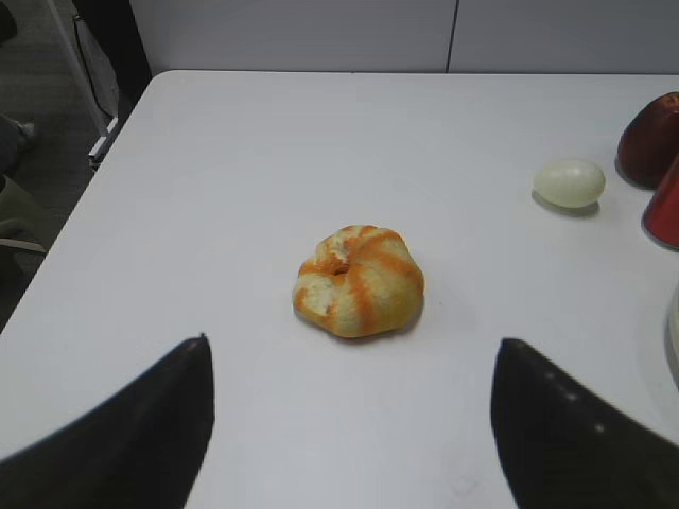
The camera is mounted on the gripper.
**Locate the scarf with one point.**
I don't see a scarf.

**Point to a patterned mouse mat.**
This image doesn't seem to have a patterned mouse mat in it.

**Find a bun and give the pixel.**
359,281

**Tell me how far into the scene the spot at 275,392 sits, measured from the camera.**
Roughly 0.384 meters from the viewpoint.

